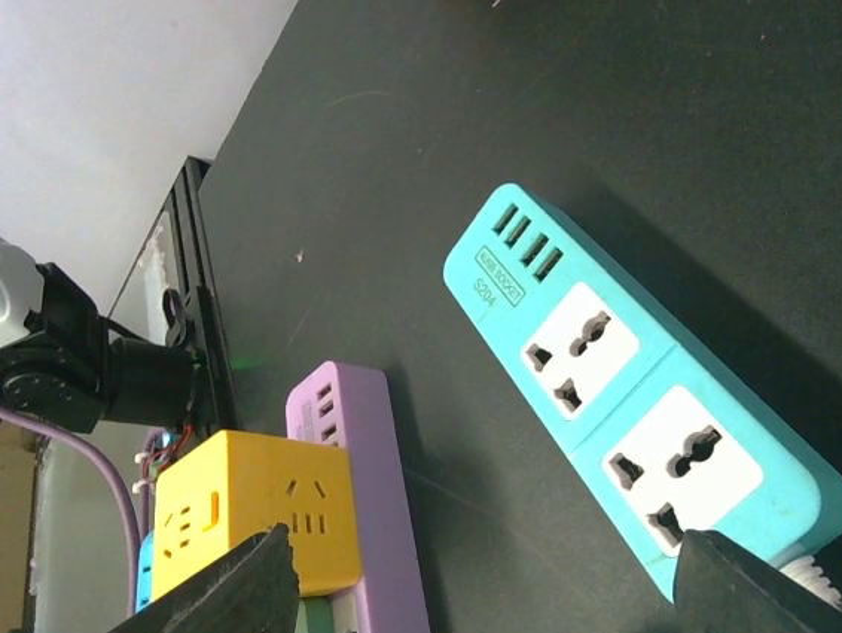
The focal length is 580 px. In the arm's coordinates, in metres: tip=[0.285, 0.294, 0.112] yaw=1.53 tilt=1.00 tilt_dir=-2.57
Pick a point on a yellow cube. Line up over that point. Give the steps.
Yellow cube: pixel (246, 483)
Where the gripper would land: (726, 553)
Gap right in the image ~ -0.144 m
Gap up in the image ~ 0.024 m
Image right, in the arm's axes = (cos(yaw), sin(yaw)) = (cos(1.53), sin(1.53)) = (0.041, 0.999)
Image up, in the arm's axes = (-sin(yaw), cos(yaw)) = (-0.999, 0.041)
Move = gap right * image right + gap up * image up = -0.144 * (0.041, 0.999) + 0.024 * (-0.999, 0.041) = (-0.030, -0.143) m
Target = tip + move = (0.285, 0.294) + (-0.030, -0.143) = (0.255, 0.151) m
Distance to move = sqrt((-0.030)**2 + (-0.143)**2) = 0.146 m
Lined up before moving (within 0.02 m)? 0.146 >= 0.02, so no
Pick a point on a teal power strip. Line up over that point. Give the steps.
Teal power strip: pixel (673, 443)
Where the gripper would land: (726, 553)
Gap right in the image ~ 0.000 m
Gap up in the image ~ 0.029 m
Image right, in the arm's axes = (cos(yaw), sin(yaw)) = (cos(1.53), sin(1.53)) = (0.041, 0.999)
Image up, in the arm's axes = (-sin(yaw), cos(yaw)) = (-0.999, 0.041)
Move = gap right * image right + gap up * image up = 0.000 * (0.041, 0.999) + 0.029 * (-0.999, 0.041) = (-0.029, 0.001) m
Target = tip + move = (0.285, 0.294) + (-0.029, 0.001) = (0.256, 0.295) m
Distance to move = sqrt((-0.029)**2 + 0.001**2) = 0.029 m
Lined up before moving (within 0.02 m)? 0.029 >= 0.02, so no
